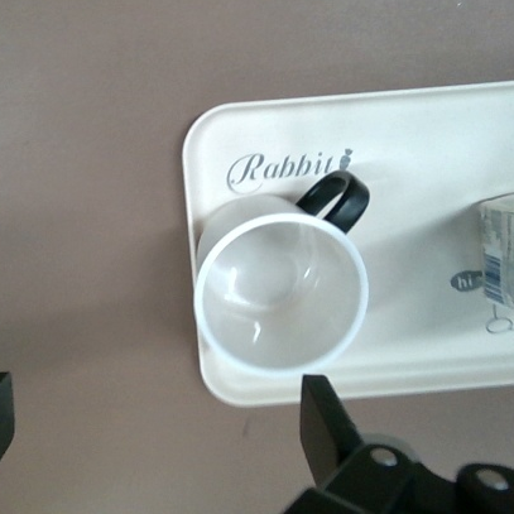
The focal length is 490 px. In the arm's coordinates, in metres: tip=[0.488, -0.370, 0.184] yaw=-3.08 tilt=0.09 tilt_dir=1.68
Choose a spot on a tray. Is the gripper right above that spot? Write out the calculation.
Tray: pixel (445, 148)
Spot straight below the gripper: (171, 256)
Offset right in the picture ≈ 0.189 m
Offset up in the picture ≈ 0.074 m
Picture right, in the arm's axes = (cos(yaw), sin(yaw)) = (cos(-3.08), sin(-3.08)) = (-0.998, -0.062)
Picture up, in the arm's axes = (-sin(yaw), cos(yaw)) = (0.062, -0.998)
Move = offset right × picture right + offset up × picture up = 0.189 × (-0.998, -0.062) + 0.074 × (0.062, -0.998) = (-0.184, -0.086) m
Goal = tip + move = (0.488, -0.370) + (-0.184, -0.086) = (0.304, -0.456) m
Length of the move = √((-0.184)² + (-0.086)²) = 0.203 m
Lined up (within 0.02 m)? 0.203 ≥ 0.02, so no
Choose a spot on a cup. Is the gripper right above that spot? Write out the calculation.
Cup: pixel (282, 280)
Spot straight below the gripper: (171, 256)
Offset right in the picture ≈ 0.078 m
Offset up in the picture ≈ -0.019 m
Picture right, in the arm's axes = (cos(yaw), sin(yaw)) = (cos(-3.08), sin(-3.08)) = (-0.998, -0.062)
Picture up, in the arm's axes = (-sin(yaw), cos(yaw)) = (0.062, -0.998)
Move = offset right × picture right + offset up × picture up = 0.078 × (-0.998, -0.062) + (-0.019) × (0.062, -0.998) = (-0.079, 0.014) m
Goal = tip + move = (0.488, -0.370) + (-0.079, 0.014) = (0.409, -0.356) m
Length of the move = √((-0.079)² + 0.014²) = 0.080 m
Lined up (within 0.02 m)? 0.080 ≥ 0.02, so no
